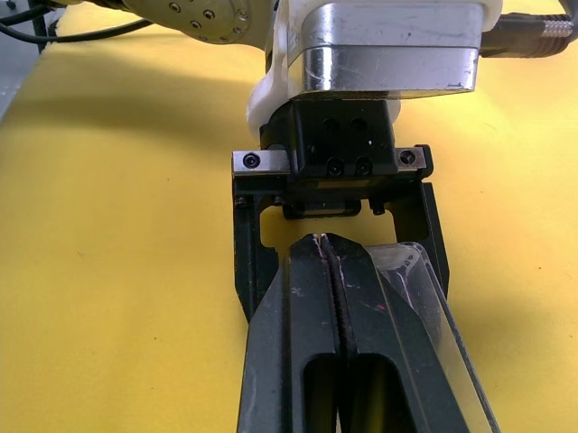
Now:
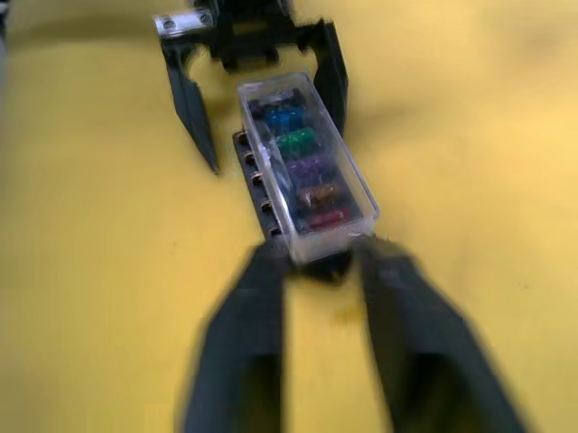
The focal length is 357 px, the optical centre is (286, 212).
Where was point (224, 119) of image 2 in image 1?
hidden
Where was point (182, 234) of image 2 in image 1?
out of view
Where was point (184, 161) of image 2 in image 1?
[200, 328]
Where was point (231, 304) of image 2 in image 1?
on the gripper
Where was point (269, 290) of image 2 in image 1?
on the gripper
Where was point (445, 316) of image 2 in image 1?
on the gripper
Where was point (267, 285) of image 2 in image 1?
on the gripper
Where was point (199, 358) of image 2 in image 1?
on the gripper
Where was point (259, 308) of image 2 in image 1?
on the gripper
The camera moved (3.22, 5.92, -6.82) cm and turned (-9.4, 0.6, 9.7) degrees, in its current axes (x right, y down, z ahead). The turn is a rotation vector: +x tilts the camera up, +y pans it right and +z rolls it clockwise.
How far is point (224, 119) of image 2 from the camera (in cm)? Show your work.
Match in image 1: hidden, so can't triangulate
Depth by eye ≈ 22.9 cm
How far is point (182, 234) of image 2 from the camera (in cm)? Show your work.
Match in image 1: out of view, so can't triangulate
Depth by eye ≈ 19.3 cm
